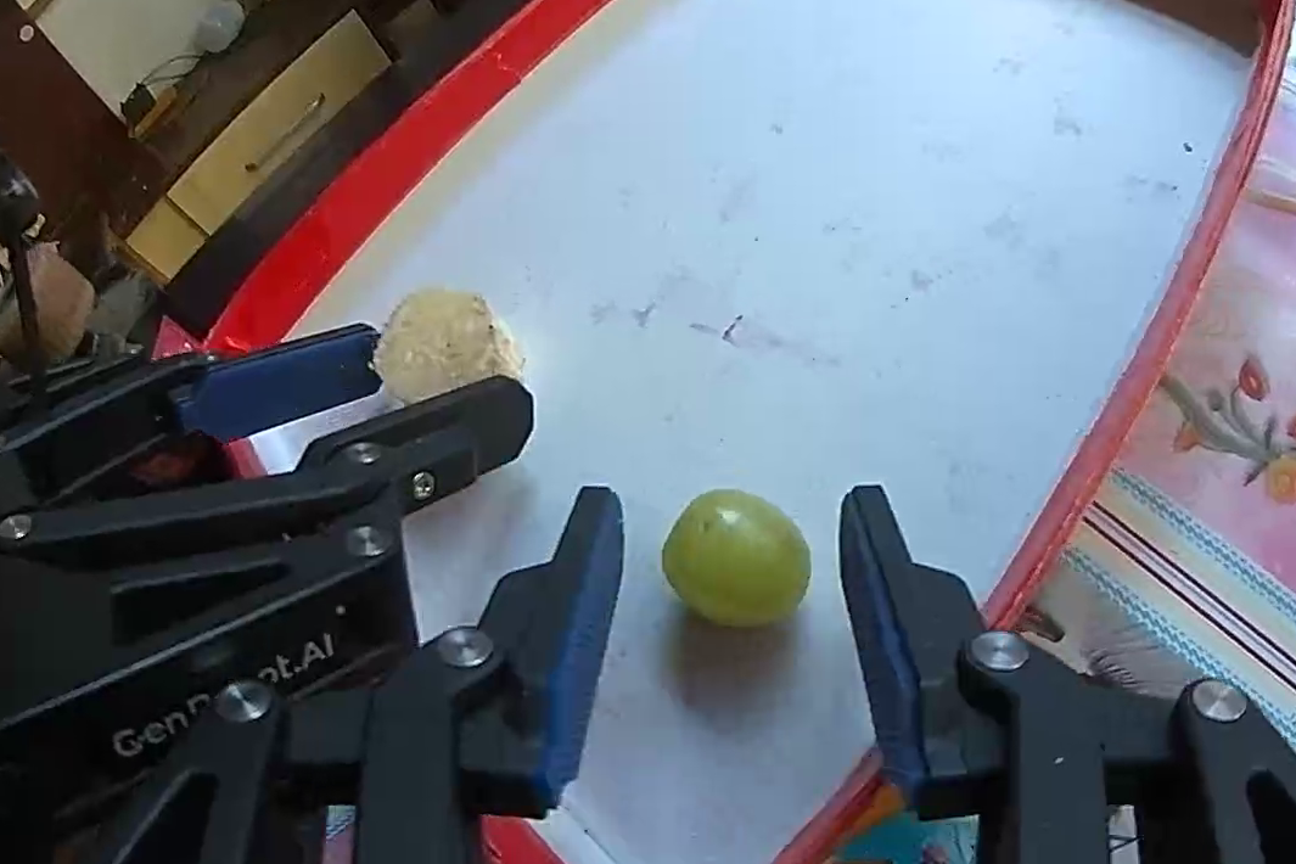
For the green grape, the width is 3 cm.
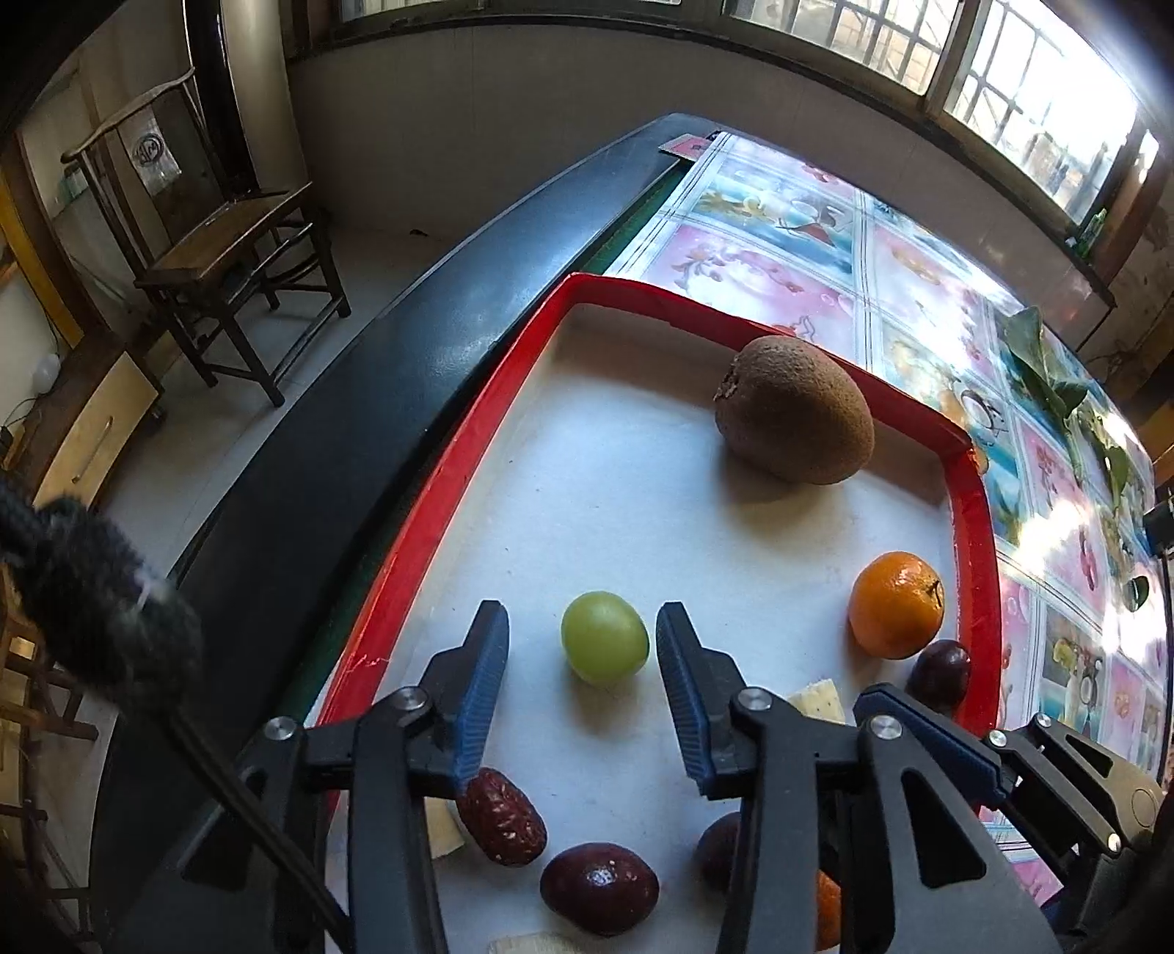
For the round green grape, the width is 2 cm.
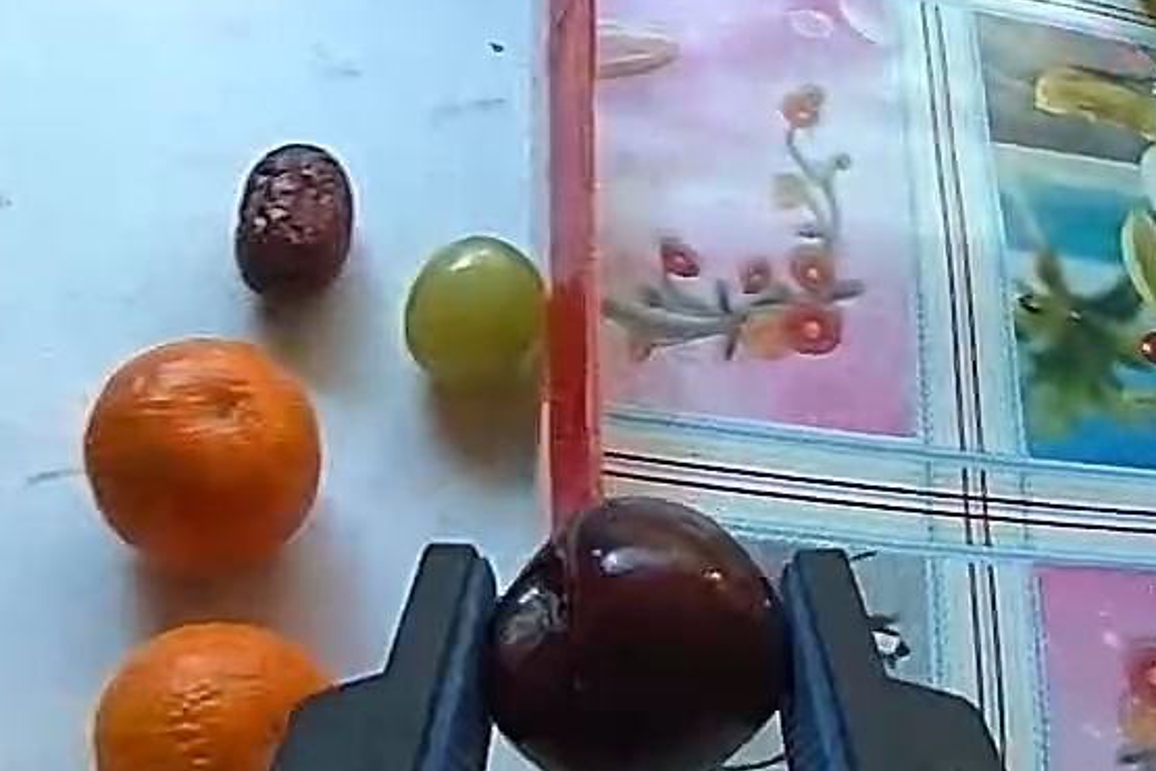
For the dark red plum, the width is 3 cm.
